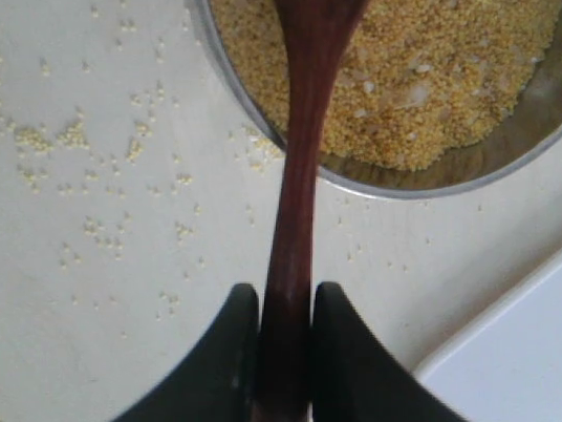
- Check whether the distance from the camera to point column 215, row 225 is below 5 inches.
- No
- Please tell me the depth of point column 330, row 307 as seen from the camera. Round it.
- 4 inches
- Can you tell how far point column 166, row 335 is from the camera? Round it.
- 8 inches
- Tell me how far it is between point column 355, row 291 and point column 440, row 136. Round it.
- 4 inches
- is point column 440, row 136 more distant from the lens than point column 355, row 291
- No
- Estimate how far from the lens point column 77, row 120 is. Round it.
- 7 inches
- need distance point column 330, row 307 to point column 215, row 225
Round it.
- 4 inches
